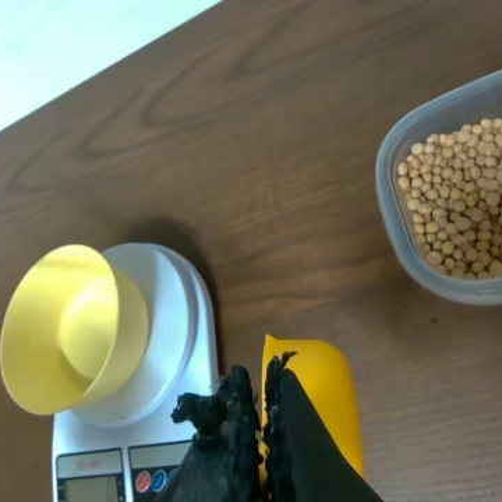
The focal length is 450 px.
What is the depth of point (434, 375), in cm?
27.3
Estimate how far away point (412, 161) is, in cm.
26.1
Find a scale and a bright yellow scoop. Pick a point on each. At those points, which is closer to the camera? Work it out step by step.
Scale: pixel (119, 439), depth ~ 33.5 cm
Bright yellow scoop: pixel (75, 321), depth ~ 36.9 cm
Comparison: 33.5 < 36.9
Closer: scale
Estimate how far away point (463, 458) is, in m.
0.252
